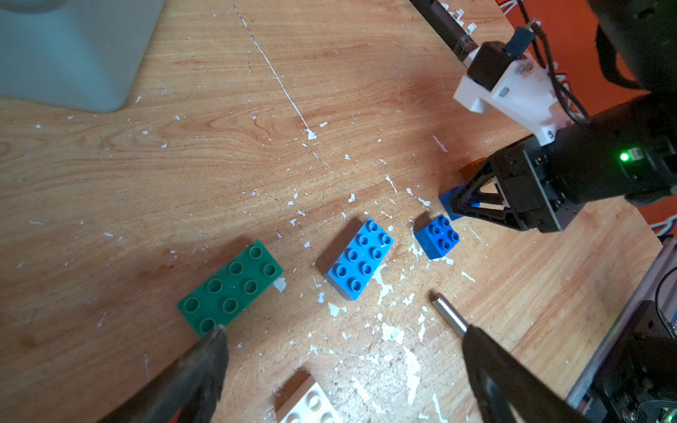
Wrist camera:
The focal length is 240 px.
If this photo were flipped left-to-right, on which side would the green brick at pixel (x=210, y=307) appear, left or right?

Right.

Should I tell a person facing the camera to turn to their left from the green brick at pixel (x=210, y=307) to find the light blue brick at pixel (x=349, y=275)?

Yes.

